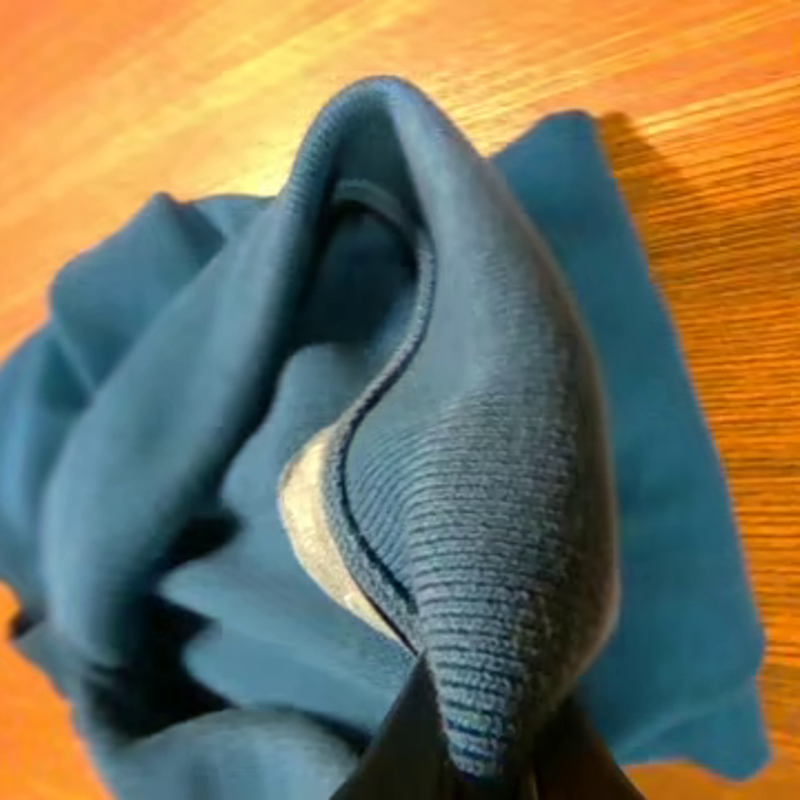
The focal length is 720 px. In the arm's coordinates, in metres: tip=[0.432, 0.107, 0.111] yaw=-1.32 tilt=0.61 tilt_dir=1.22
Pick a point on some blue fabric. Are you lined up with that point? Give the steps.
Blue fabric: pixel (130, 521)
Going straight down, the gripper lands at: (688, 513)
Error right in the picture ≈ -0.112 m
Error up in the picture ≈ -0.002 m
Picture right, in the arm's axes = (cos(yaw), sin(yaw)) = (cos(-1.32), sin(-1.32)) = (0.248, -0.969)
Picture up, in the arm's axes = (-sin(yaw), cos(yaw)) = (0.969, 0.248)
Move = error right · picture right + error up · picture up = -0.112 · (0.248, -0.969) + (-0.002) · (0.969, 0.248) = (-0.030, 0.108) m
New position = tip + move = (0.432, 0.107) + (-0.030, 0.108) = (0.402, 0.215) m
Distance to move = √((-0.030)² + 0.108²) = 0.112 m
Lined up (within 0.02 m)? 0.112 ≥ 0.02, so no
